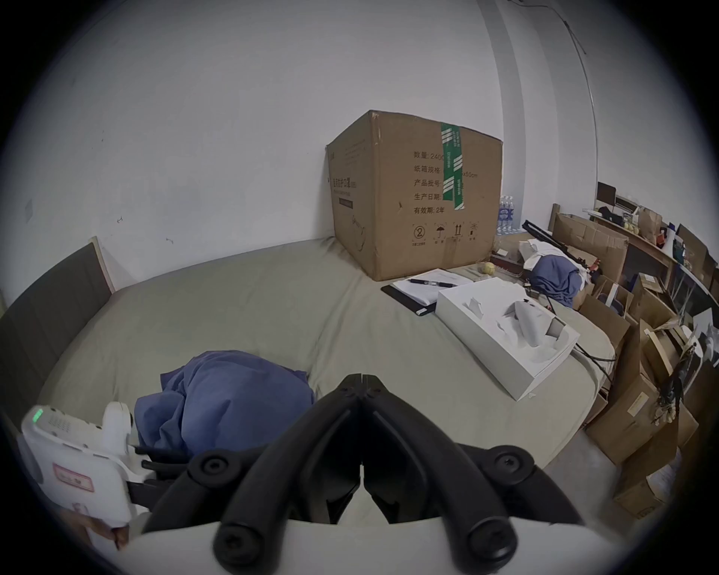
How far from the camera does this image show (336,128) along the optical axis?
89.6 centimetres

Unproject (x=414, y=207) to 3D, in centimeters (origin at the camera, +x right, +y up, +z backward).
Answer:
(15.9, 23.1, -57.5)

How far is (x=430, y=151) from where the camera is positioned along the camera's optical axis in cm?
50.6

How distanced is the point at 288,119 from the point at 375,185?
73.9 centimetres

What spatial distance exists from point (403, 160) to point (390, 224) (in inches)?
7.27

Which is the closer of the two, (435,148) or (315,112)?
(435,148)

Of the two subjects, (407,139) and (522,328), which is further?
(407,139)

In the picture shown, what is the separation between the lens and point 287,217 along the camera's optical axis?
1030 mm

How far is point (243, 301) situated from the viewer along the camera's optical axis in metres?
0.56

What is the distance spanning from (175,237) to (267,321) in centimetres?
90.7

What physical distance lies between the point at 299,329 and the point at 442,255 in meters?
0.51

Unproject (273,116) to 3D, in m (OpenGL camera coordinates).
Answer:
(-0.418, 0.842, -0.767)

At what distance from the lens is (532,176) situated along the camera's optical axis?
1.29 m

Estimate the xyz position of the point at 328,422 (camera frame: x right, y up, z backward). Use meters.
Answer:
(-0.011, -0.050, -0.068)

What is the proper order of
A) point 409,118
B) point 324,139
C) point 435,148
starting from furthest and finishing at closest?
point 324,139
point 435,148
point 409,118

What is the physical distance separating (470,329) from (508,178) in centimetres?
163.8

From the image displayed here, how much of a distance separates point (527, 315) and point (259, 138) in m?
1.22

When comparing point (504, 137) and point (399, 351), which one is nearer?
point (399, 351)

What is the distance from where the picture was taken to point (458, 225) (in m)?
0.65

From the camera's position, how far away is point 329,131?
35.22 inches

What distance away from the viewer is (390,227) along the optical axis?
1.916ft

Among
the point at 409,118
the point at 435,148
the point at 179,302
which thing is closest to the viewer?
the point at 409,118

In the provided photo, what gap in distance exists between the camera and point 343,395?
86 mm
